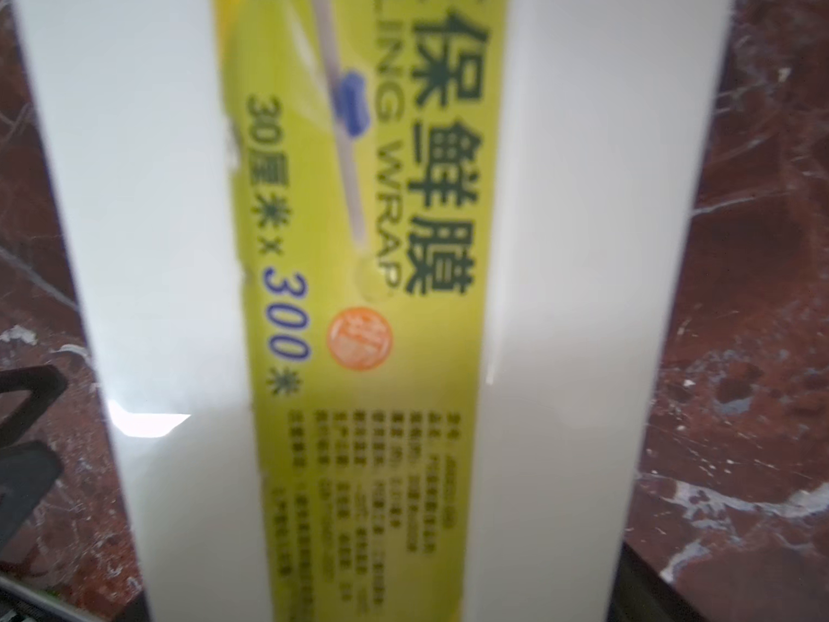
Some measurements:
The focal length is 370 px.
Work out how far the gripper fingertips are from the yellow-green label.
=> roughly 0.045 m
